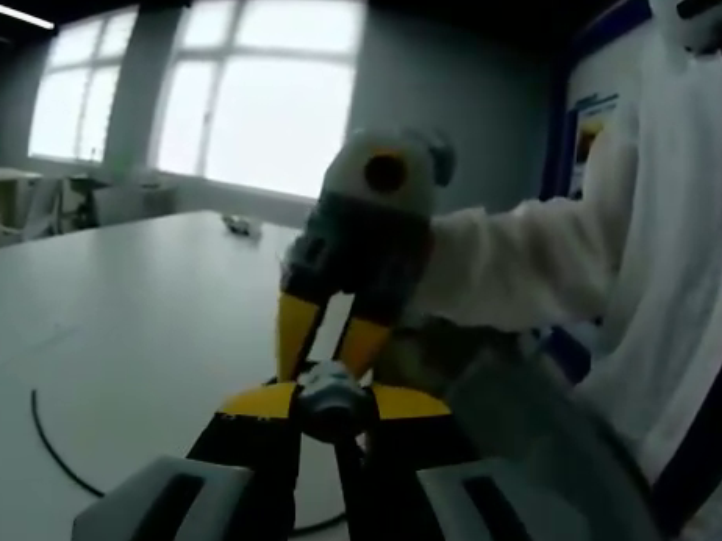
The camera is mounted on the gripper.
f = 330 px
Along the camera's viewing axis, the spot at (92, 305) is 22 inches out.
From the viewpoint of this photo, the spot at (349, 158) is 8 inches away.
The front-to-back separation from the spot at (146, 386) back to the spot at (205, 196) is 80 inches.
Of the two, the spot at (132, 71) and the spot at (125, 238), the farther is the spot at (132, 71).
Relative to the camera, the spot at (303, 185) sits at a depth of 95 inches.
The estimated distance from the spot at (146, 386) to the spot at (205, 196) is 93 inches.
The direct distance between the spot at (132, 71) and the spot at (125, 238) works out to 90 inches.
